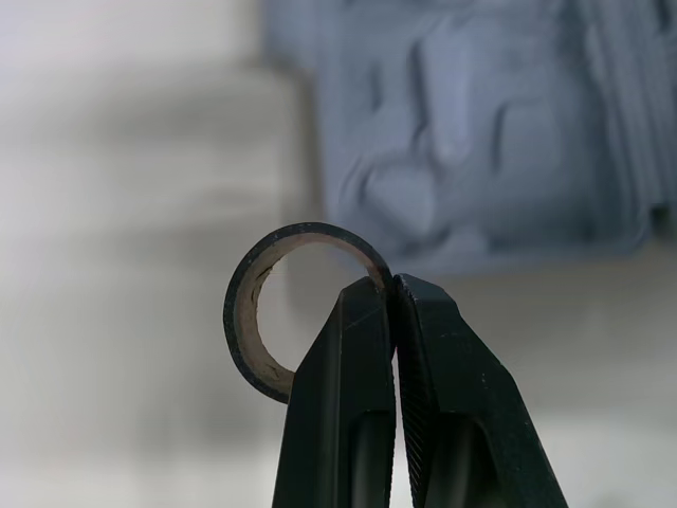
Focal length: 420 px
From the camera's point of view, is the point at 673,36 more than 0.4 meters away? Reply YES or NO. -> NO.
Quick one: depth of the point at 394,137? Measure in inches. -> 6.4 inches.
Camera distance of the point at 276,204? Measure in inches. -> 6.5 inches.
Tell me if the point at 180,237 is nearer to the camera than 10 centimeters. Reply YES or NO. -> NO.
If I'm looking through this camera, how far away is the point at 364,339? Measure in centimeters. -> 6.9 centimeters.
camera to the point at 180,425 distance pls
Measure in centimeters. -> 14.5 centimeters.
